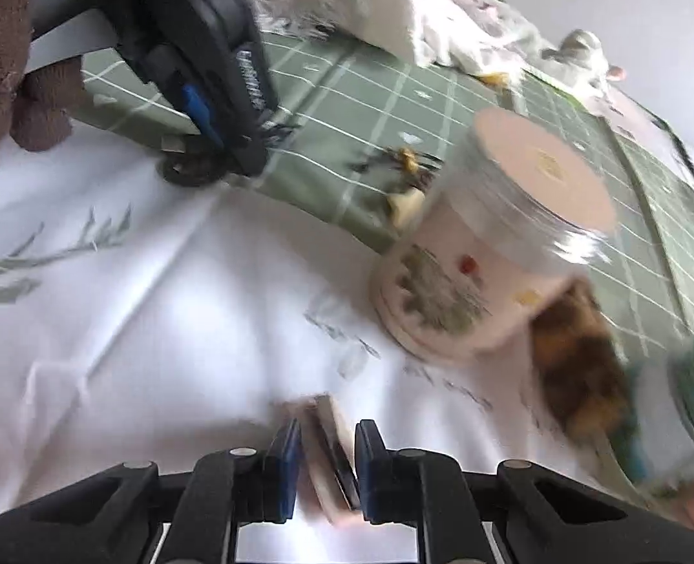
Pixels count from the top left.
* **the jar at x=499, y=241 camera depth (cm):** 16.5
* **measured depth of the point at x=678, y=24 (cm):** 96.4
* **foreground pick, the point at x=249, y=79 vs the point at x=147, y=11:** point at x=147, y=11
* **the point at x=596, y=389 depth (cm):** 20.8
* **spatial distance the point at x=596, y=389 to the jar at x=499, y=241 (cm):** 10.4
* **lens-to-point at x=378, y=378 distance (cm):** 19.8
* **the point at x=567, y=533 ↔ the point at x=19, y=520 distance (cm):** 8.5
